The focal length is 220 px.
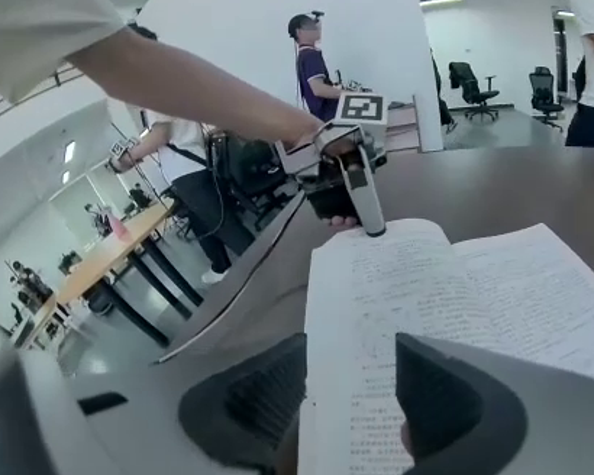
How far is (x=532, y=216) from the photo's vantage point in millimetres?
212

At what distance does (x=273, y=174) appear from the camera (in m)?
2.214

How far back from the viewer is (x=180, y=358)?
30.7 cm

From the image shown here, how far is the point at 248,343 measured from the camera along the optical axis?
0.921 feet

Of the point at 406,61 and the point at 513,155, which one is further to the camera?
the point at 406,61

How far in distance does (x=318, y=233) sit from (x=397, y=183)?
224mm

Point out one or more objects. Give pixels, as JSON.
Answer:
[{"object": "page", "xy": [355, 371]}]

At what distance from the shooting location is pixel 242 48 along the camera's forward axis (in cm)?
224.4

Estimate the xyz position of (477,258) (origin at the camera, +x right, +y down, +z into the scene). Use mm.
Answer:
(216, 28, 208)

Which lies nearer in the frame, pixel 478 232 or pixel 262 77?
pixel 478 232

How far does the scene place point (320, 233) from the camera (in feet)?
1.366

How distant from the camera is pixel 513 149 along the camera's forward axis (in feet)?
1.200

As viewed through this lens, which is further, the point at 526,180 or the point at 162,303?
the point at 162,303

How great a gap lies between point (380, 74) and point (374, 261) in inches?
96.61

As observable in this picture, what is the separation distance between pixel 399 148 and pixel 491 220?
2236mm

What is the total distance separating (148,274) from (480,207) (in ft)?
6.918

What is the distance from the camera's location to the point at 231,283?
1.335 feet

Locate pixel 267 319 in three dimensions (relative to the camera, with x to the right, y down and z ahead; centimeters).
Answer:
(-4.4, 11.3, 30.2)
